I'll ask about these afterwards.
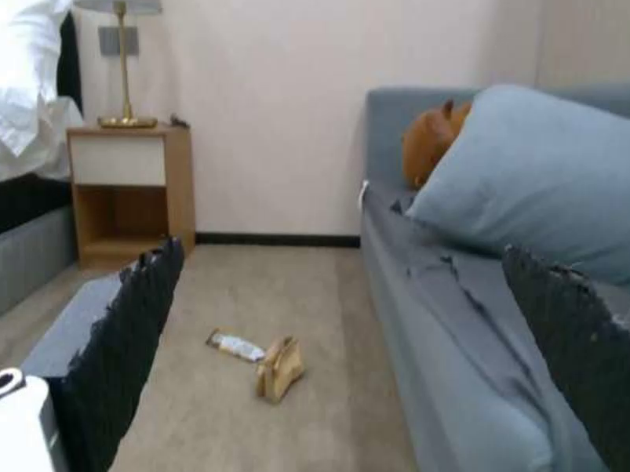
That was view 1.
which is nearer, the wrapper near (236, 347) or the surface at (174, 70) The wrapper near (236, 347)
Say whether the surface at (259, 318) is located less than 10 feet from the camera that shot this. Yes
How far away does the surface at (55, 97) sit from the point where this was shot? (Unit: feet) ~5 feet
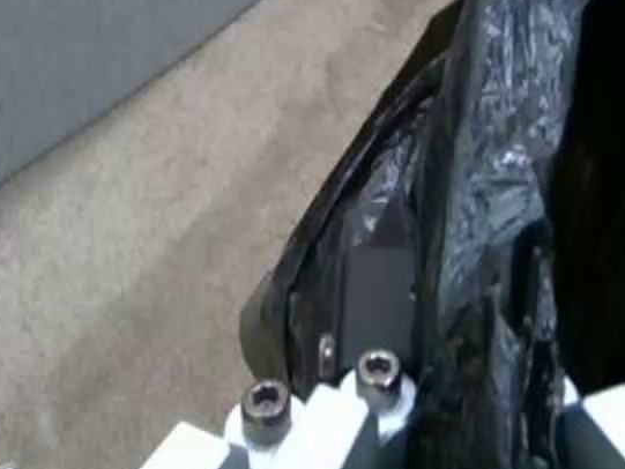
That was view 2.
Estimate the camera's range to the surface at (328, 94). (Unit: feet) ~2 feet
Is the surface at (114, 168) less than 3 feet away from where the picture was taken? Yes
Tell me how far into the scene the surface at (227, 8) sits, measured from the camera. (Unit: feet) ~2 feet
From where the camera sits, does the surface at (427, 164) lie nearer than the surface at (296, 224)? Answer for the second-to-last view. Yes
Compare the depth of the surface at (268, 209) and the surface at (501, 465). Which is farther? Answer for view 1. The surface at (268, 209)
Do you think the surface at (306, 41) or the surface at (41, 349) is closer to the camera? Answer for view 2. The surface at (41, 349)
